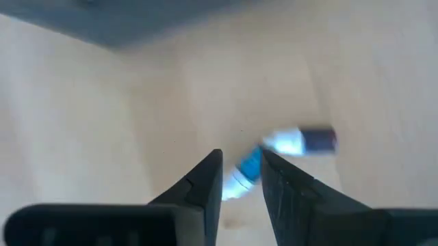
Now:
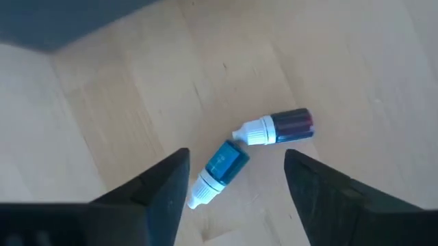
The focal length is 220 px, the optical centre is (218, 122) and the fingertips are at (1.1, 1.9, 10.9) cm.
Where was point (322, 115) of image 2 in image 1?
[347, 134]
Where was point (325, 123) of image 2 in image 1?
[348, 141]
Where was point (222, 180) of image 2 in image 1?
[251, 179]
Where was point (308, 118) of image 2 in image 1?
[333, 136]
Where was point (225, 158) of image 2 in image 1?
[256, 160]
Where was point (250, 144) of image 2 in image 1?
[279, 152]
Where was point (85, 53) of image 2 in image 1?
[144, 54]
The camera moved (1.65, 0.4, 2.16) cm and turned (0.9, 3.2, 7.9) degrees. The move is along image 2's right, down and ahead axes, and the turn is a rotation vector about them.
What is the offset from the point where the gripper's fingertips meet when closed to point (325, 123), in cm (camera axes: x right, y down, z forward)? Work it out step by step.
Same point in image 1: (348, 141)
Lens distortion: small
With the camera's turn undone = (348, 141) rotated by (-0.9, -3.2, -7.9) degrees = (334, 127)
Parallax in x = 334 - 325 = 9 px, too small to triangulate
Estimated depth ≈ 14.4 cm
Right of the camera = (x - centre x) × depth / focal length = (325 - 218) × 14.4 / 220 = 7.0 cm
Down from the camera = (y - centre y) × depth / focal length = (123 - 122) × 14.4 / 220 = 0.1 cm
From the fingertips = (right, down, depth) - fingertips = (7.0, 0.1, 14.4) - (1.1, 1.9, 10.9) = (5.9, -1.8, 3.5) cm
If I closed now, would that point be between the fingertips? no
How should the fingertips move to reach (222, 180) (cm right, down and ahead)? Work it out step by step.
Same point in image 1: (251, 179)
Lens distortion: small
With the camera's turn undone = (251, 179) rotated by (-0.9, -3.2, -7.9) degrees = (246, 178)
Parallax in x = 246 - 222 = 24 px
Pixels from centre = 246 - 218 = 28 px
Depth = (focal length × move right - pixels from centre × move ahead) / parallax = (220 × 1.65 - 28 × 2.16) / 24 = (363 - 60.48) / 24 = 302.52 / 24 = 12.6 cm
Right of the camera = (x - centre x) × depth / focal length = (222 - 218) × 12.6 / 220 = 0.2 cm
Down from the camera = (y - centre y) × depth / focal length = (180 - 122) × 12.6 / 220 = 3.3 cm
From the fingertips = (right, down, depth) - fingertips = (0.2, 3.3, 12.6) - (1.1, 1.9, 10.9) = (-0.9, 1.4, 1.7) cm
If I closed now, would that point be between the fingertips? no
